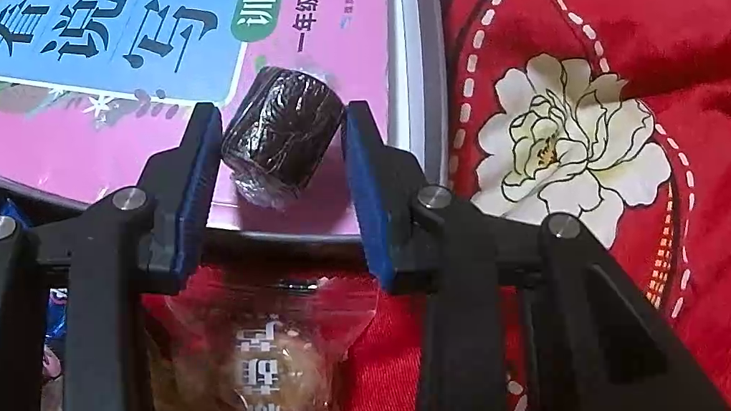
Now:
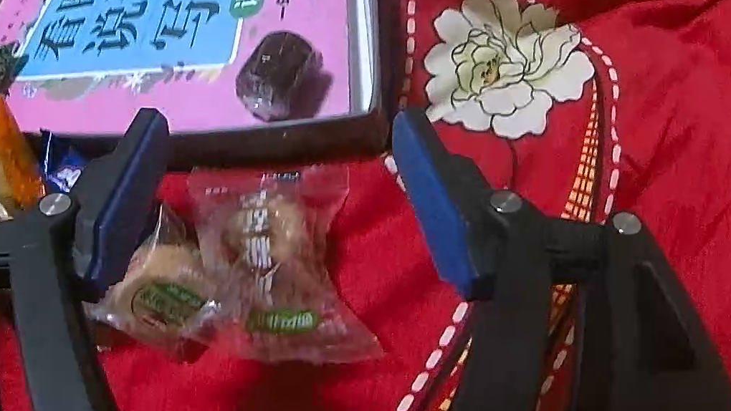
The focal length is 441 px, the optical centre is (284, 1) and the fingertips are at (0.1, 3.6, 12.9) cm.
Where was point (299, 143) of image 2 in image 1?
[315, 253]
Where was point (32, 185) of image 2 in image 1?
out of view
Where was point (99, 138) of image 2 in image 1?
[40, 195]
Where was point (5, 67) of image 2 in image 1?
out of view
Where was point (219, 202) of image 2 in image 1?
[209, 329]
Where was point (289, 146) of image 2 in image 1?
[303, 253]
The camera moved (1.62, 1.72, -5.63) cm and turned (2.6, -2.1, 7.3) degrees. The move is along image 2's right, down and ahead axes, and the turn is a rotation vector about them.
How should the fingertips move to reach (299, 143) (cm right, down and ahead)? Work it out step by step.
Match in image 1: (315, 253)
Lens distortion: too large to triangulate
Depth by eye ≈ 15.3 cm
Right of the camera ≈ 0.5 cm
Down from the camera ≈ 5.1 cm
From the fingertips = (right, down, depth) - fingertips = (0.5, 5.1, 15.3) - (0.1, 3.6, 12.9) = (0.4, 1.5, 2.4) cm
If I closed now, would that point be between the fingertips? no
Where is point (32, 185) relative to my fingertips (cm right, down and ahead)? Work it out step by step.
Match in image 1: out of view, so can't triangulate
Depth by eye ≈ 15.4 cm
Right of the camera ≈ -10.7 cm
Down from the camera ≈ 7.8 cm
From the fingertips = (right, down, depth) - fingertips = (-10.7, 7.8, 15.4) - (0.1, 3.6, 12.9) = (-10.8, 4.2, 2.5) cm
If I closed now, would that point be between the fingertips? no
